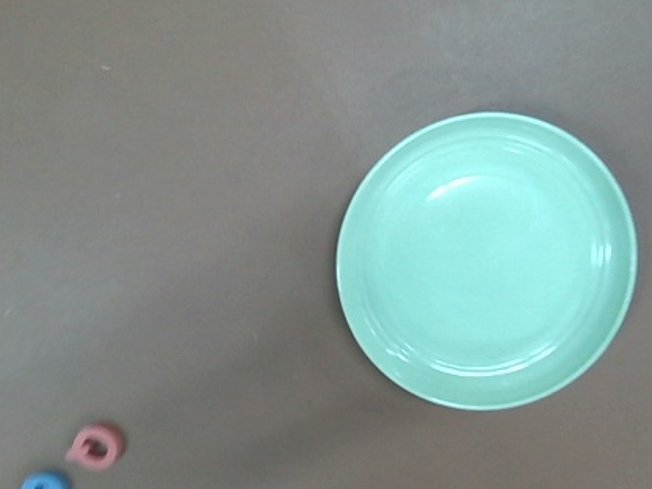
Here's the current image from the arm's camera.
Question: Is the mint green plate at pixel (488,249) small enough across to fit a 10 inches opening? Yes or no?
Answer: Yes

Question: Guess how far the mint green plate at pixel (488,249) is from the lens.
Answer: Around 16.4 inches

